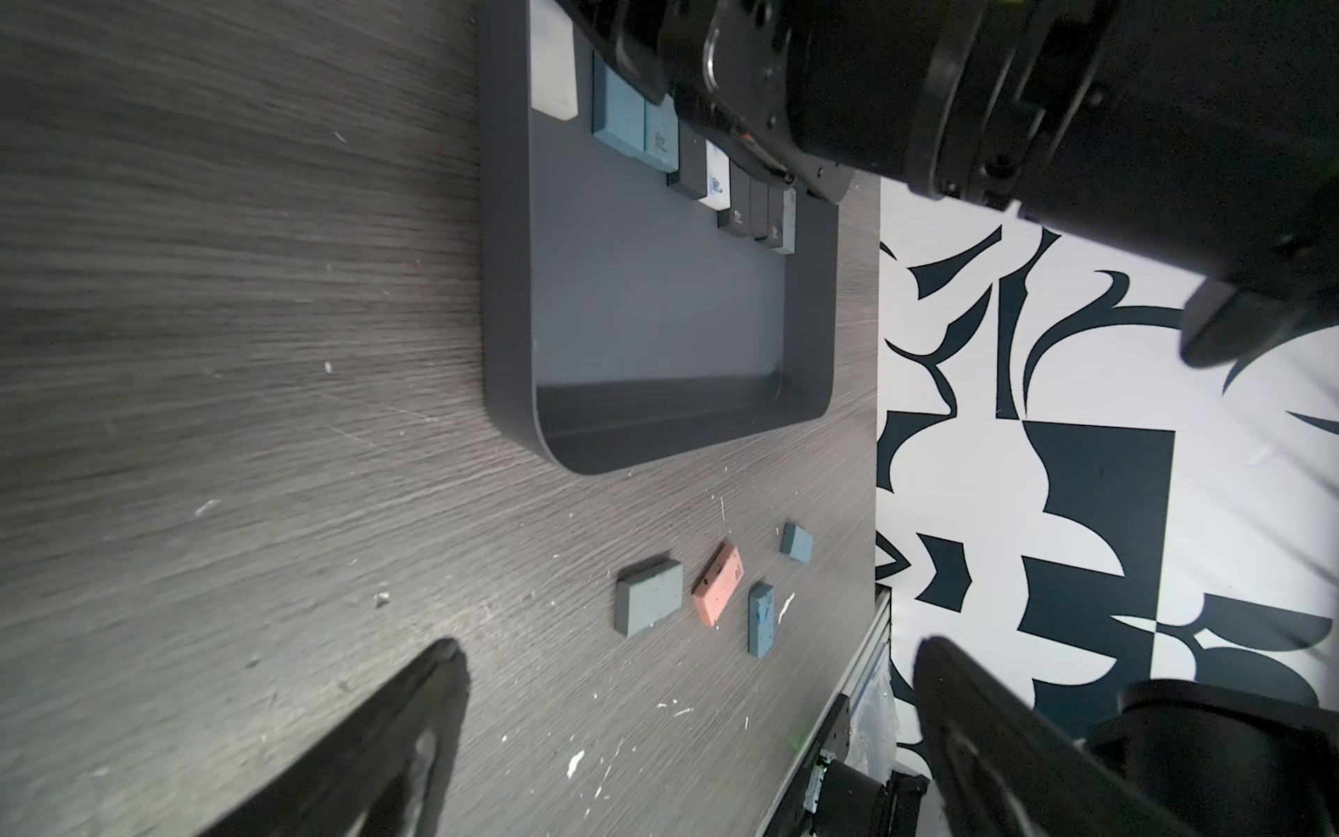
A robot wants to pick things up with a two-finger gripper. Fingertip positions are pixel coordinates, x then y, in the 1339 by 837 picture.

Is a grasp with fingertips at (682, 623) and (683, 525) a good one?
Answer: No

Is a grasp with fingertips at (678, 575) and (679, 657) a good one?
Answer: No

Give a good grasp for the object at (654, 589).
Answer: [[644, 638], [648, 548]]

